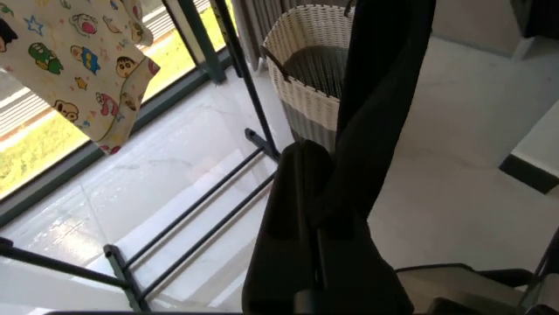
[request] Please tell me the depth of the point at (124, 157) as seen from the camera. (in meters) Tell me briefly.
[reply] Roughly 1.31 m.
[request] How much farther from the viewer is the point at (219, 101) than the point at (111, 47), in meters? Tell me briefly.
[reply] About 0.79 m further away.
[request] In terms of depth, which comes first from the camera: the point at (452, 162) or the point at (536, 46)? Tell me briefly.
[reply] The point at (452, 162).
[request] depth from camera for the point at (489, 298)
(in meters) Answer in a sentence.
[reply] It's 0.55 m away.
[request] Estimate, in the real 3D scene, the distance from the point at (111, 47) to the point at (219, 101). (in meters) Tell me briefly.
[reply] Looks like 0.79 m.
